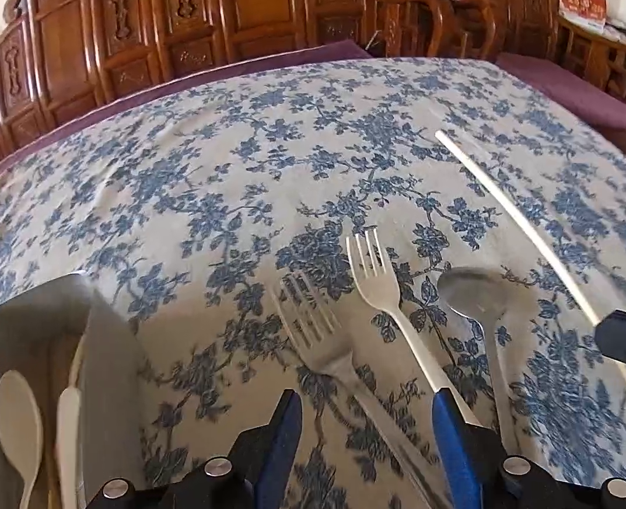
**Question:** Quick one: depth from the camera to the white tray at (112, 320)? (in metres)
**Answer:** 0.174m.

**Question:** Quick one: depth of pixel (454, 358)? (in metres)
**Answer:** 0.173m.

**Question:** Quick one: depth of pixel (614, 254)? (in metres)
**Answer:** 0.214m.

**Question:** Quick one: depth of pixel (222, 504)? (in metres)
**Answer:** 0.064m.

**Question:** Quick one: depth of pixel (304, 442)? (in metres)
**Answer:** 0.152m.

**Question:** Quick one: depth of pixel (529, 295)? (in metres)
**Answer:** 0.196m.

